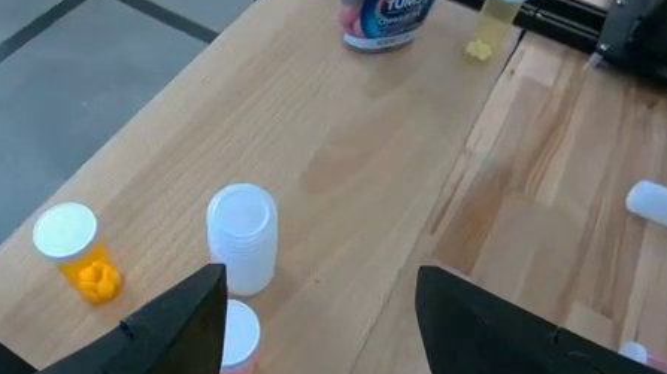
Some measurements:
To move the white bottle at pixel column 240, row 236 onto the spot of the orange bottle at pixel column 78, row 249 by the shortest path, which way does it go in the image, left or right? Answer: left
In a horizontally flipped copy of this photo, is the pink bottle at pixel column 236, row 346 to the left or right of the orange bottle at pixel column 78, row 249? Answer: left
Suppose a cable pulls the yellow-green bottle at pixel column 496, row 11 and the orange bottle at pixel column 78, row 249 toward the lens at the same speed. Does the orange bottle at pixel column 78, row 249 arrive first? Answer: yes
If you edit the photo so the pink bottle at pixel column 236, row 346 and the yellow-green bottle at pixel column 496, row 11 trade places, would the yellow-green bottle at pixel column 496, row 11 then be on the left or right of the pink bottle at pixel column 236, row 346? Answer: left
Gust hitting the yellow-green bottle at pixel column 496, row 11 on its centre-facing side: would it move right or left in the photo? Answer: right
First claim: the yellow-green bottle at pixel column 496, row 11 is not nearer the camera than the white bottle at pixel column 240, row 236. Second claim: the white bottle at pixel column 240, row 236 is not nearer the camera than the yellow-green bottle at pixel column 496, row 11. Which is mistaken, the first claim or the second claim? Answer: the second claim
